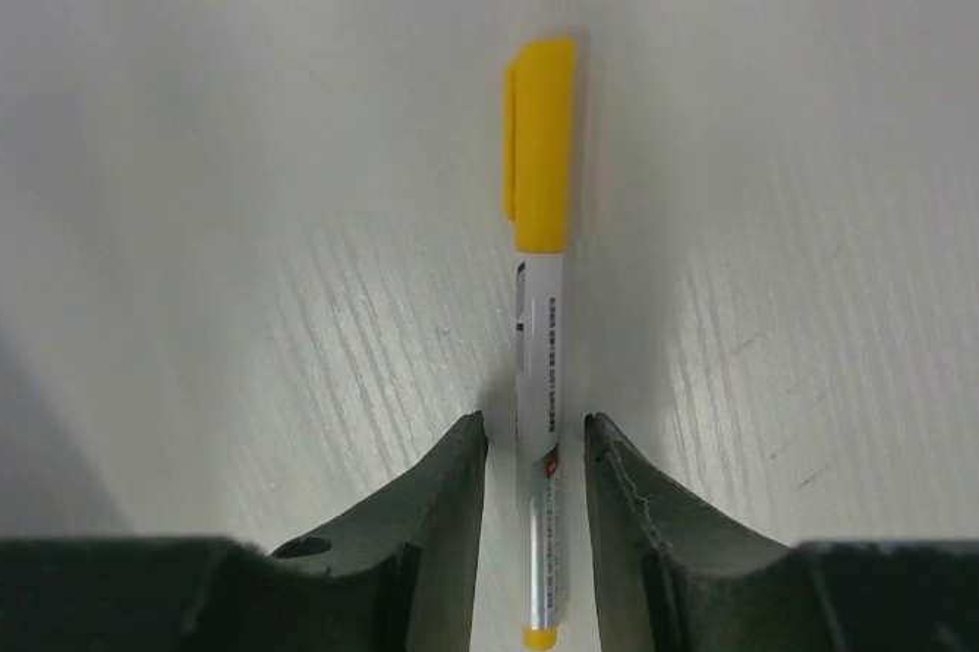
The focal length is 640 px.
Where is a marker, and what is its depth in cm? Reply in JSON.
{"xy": [541, 69], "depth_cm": 12.6}
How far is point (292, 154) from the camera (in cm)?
14.1
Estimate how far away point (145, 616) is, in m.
0.032
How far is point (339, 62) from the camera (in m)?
0.135
